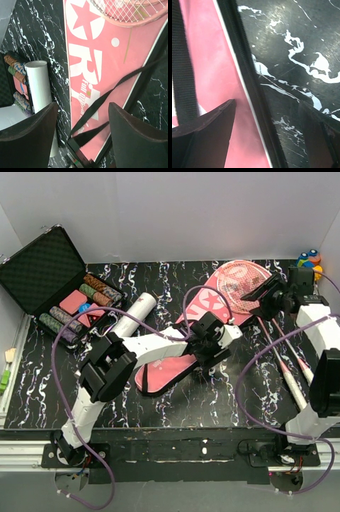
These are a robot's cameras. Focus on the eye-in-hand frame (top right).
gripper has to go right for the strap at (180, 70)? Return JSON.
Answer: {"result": false}
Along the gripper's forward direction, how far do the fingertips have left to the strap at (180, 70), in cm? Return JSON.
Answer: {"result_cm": 1.9}
